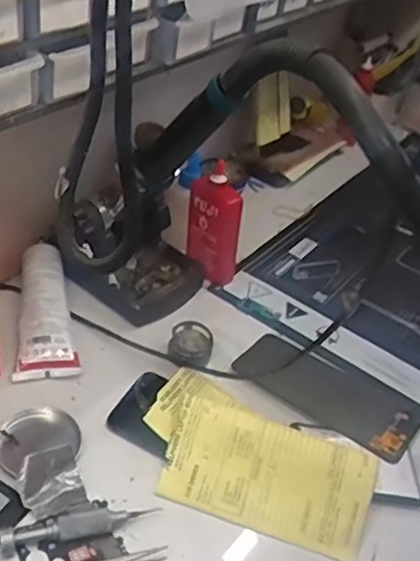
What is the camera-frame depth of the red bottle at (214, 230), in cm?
64.1
